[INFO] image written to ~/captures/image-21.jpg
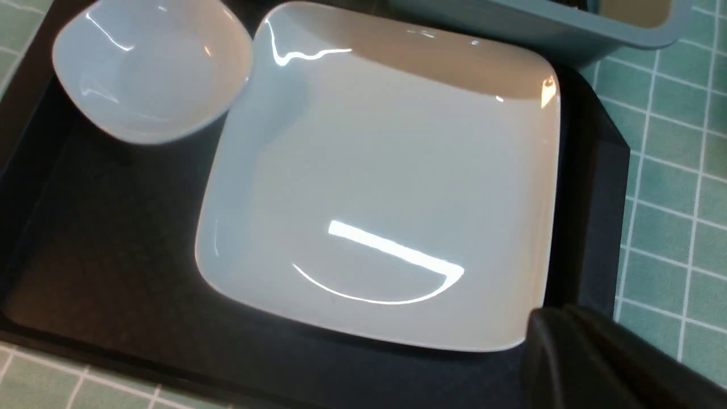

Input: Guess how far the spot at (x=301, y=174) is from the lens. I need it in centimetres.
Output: About 37.8cm.
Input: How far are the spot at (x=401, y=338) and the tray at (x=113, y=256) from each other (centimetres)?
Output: About 20.2cm.
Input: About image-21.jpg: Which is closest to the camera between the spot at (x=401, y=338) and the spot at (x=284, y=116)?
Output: The spot at (x=401, y=338).
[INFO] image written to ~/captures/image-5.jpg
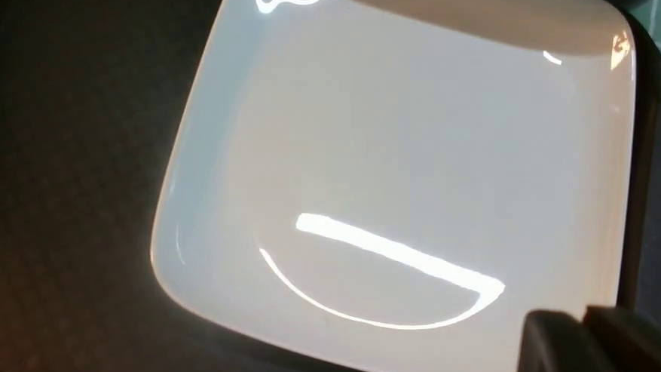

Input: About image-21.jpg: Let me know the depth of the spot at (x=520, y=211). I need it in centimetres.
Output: About 38.3cm.
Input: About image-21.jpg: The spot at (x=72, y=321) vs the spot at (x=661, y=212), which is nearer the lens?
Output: The spot at (x=72, y=321).
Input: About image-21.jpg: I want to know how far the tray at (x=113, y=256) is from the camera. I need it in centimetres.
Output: About 35.1cm.
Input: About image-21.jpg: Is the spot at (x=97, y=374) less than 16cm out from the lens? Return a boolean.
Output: False
